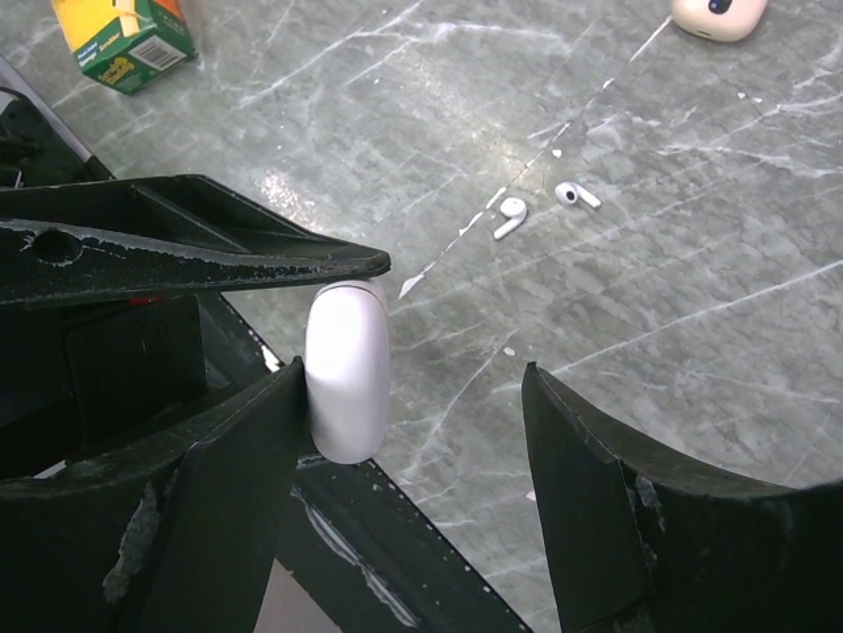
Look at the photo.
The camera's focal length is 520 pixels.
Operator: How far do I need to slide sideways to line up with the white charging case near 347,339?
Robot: Left: 1.7 centimeters.
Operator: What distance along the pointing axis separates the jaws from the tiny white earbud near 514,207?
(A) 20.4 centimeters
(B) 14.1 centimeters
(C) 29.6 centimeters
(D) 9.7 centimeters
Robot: (A) 20.4 centimeters
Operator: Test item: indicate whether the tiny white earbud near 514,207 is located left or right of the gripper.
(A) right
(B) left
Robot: (A) right
